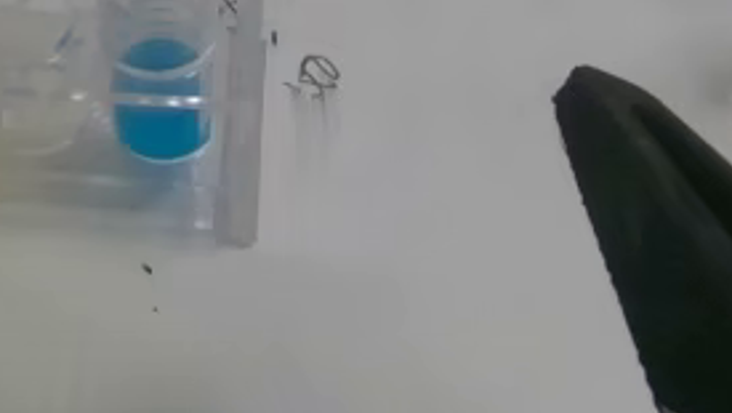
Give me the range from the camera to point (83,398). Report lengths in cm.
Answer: 22.8
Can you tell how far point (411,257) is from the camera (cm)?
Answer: 26.8
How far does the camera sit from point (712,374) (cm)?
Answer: 9.7
